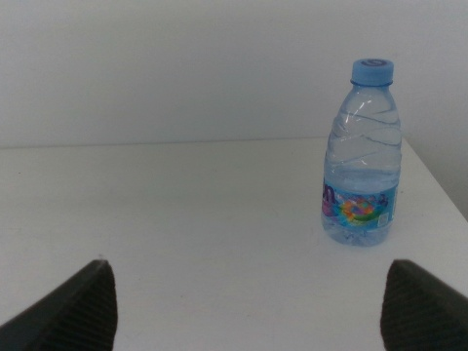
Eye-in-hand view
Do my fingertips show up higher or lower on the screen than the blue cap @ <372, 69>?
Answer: Lower.
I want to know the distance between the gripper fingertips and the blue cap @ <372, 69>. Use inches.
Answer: Around 10.3 in.
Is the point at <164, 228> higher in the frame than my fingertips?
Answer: Yes.
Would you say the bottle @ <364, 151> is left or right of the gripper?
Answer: Right.
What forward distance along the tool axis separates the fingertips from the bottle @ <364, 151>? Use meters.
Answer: Around 0.246 m.
